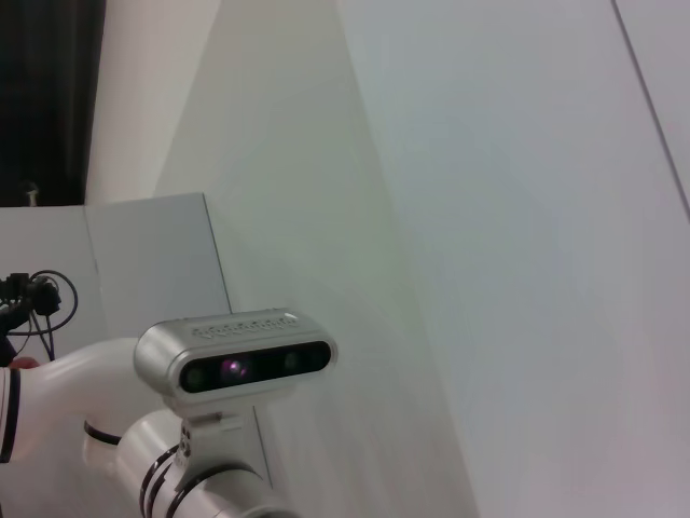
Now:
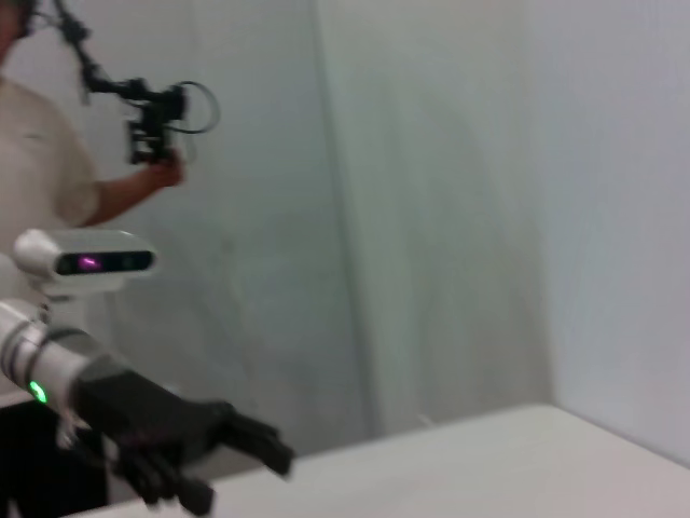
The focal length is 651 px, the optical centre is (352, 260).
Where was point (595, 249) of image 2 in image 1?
[498, 420]
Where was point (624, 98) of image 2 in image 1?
[492, 279]
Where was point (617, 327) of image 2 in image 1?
[533, 496]
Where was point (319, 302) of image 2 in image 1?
out of view
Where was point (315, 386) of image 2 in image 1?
out of view
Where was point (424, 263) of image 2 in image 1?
[344, 465]
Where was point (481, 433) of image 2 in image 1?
out of view
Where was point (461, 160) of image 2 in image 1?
[366, 354]
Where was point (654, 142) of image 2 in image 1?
[524, 313]
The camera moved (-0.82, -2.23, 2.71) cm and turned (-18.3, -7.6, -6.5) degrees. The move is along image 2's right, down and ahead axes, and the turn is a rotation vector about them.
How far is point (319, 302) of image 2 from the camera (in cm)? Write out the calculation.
Match in image 1: out of view, so can't triangulate
Depth by eye ≈ 180.9 cm
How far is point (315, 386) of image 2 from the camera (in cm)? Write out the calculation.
Match in image 1: out of view, so can't triangulate
Depth by eye ≈ 182.5 cm
